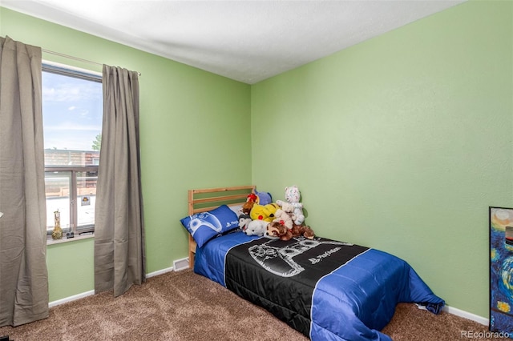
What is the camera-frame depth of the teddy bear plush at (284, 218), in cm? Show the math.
Opposite edges: (274, 214), (293, 223)
Actual size parallel to the image plane ≈ 24.5 cm
Size in pixels = √((293 − 274)² + (223 − 214)²) = 21 px
Focal length ≈ 250 px
Distance from the camera = focal length × actual size / size in pixels = 250 × 24.5 / 21 = 291.7 cm
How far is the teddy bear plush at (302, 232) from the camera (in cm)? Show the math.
Opposite edges: (290, 231), (314, 234)
Actual size parallel to the image plane ≈ 27.4 cm
Size in pixels = √((314 − 290)² + (234 − 231)²) = 24 px
Distance from the camera = focal length × actual size / size in pixels = 250 × 27.4 / 24 = 285.4 cm
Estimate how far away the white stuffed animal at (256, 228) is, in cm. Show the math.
Opposite edges: (243, 230), (267, 230)
Actual size parallel to the image plane ≈ 26.4 cm
Size in pixels = 267 − 243 = 24 px
Distance from the camera = focal length × actual size / size in pixels = 250 × 26.4 / 24 = 275.0 cm
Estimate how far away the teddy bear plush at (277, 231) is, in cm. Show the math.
Opposite edges: (266, 228), (292, 234)
Actual size parallel to the image plane ≈ 29.5 cm
Size in pixels = √((292 − 266)² + (234 − 228)²) = 27 px
Distance from the camera = focal length × actual size / size in pixels = 250 × 29.5 / 27 = 273.1 cm
